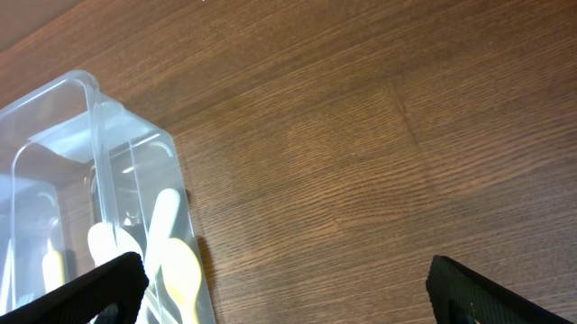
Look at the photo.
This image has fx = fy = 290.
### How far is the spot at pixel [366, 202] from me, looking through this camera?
0.220 m

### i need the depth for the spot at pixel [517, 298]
0.066 m

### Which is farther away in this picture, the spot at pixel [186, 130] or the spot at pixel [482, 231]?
the spot at pixel [186, 130]

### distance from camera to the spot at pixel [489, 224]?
0.195 m

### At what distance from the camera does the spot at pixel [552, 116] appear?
0.199 m

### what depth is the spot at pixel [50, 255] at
0.282 m

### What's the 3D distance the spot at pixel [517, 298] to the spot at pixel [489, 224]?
0.155 m

